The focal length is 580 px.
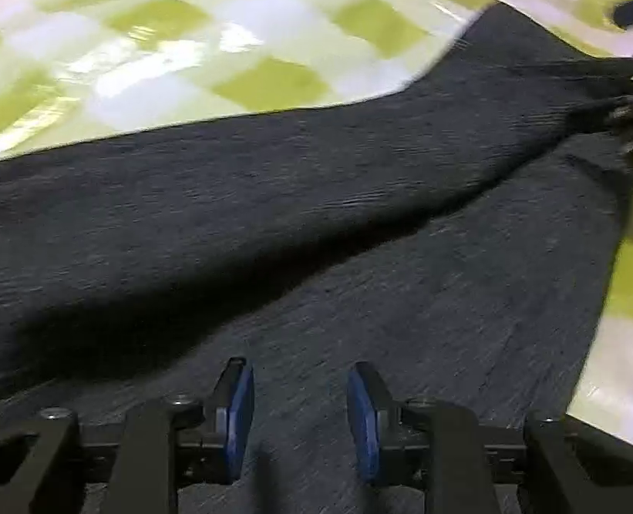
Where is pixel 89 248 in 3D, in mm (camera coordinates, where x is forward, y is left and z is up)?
(204, 85, 3)

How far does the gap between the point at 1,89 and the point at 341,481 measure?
32.2 centimetres

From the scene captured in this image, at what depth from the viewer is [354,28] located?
0.380m

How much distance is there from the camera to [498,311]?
0.225 meters

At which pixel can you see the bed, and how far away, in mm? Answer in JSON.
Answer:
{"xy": [109, 12], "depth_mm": 394}

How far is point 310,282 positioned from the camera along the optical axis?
232 mm

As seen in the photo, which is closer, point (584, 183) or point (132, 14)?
point (584, 183)

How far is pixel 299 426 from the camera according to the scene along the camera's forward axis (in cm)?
19.1

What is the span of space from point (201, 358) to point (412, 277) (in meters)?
0.092

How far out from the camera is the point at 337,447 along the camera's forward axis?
187mm

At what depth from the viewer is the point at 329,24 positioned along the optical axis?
15.00 inches

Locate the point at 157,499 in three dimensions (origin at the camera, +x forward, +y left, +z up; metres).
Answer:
(0.071, 0.021, -0.033)

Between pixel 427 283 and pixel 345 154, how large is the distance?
71 millimetres

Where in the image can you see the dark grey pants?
(156, 198)

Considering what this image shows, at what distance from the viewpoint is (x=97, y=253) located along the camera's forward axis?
0.202 m

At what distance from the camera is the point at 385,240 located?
249mm

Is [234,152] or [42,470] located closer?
[42,470]

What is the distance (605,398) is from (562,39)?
1.079 ft

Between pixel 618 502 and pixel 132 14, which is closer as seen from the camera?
pixel 618 502
